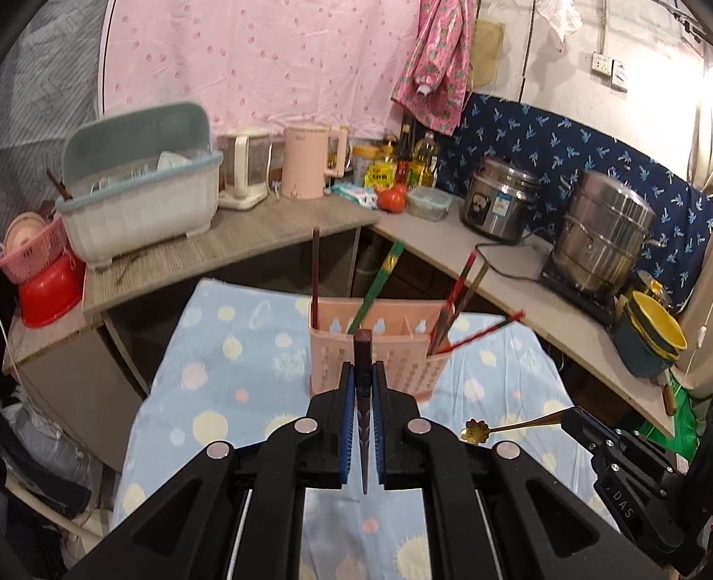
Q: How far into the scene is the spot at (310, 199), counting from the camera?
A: 88 centimeters
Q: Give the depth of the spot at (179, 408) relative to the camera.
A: 33 centimeters
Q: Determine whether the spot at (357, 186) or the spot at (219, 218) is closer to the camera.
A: The spot at (219, 218)
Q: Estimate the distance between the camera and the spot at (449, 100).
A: 99 centimeters
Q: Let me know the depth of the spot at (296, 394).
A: 40 centimeters
